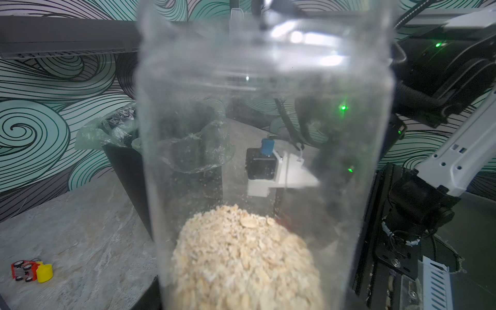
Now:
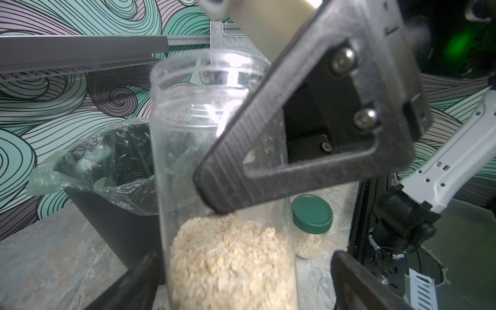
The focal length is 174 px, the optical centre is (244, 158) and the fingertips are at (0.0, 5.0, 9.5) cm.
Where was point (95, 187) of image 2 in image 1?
[133, 144]
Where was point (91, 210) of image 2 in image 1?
[125, 169]
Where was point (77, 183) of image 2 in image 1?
[116, 141]
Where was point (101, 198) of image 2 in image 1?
[137, 156]
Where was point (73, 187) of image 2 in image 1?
[113, 143]
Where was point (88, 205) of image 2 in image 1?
[124, 163]
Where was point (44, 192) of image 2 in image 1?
[90, 145]
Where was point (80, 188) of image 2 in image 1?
[119, 146]
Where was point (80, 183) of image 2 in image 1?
[119, 142]
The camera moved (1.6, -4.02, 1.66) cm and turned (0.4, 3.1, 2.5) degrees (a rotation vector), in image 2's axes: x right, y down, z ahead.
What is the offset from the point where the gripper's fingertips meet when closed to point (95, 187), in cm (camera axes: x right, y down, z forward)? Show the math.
In image 1: (133, 144)
Lens distortion: small, but non-square pixels can throw off triangulation
Depth ≈ 20.2 cm
Right of the camera ≈ -17.4 cm
Down from the camera ≈ 3.2 cm
From the fingertips = (right, down, depth) − fingertips = (-17.4, 3.2, 20.2) − (0.0, 5.0, 9.5) = (-17.4, -1.8, 10.7) cm
Would closing now pinch that exact spot? no
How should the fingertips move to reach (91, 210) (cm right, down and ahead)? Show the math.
In image 1: (125, 169)
Lens distortion: small, but non-square pixels can throw off triangulation
Depth ≈ 23.3 cm
Right of the camera ≈ -20.6 cm
Down from the camera ≈ 6.6 cm
From the fingertips = (right, down, depth) − fingertips = (-20.6, 6.6, 23.3) − (0.0, 5.0, 9.5) = (-20.6, 1.6, 13.8) cm
Would closing now pinch that exact spot? no
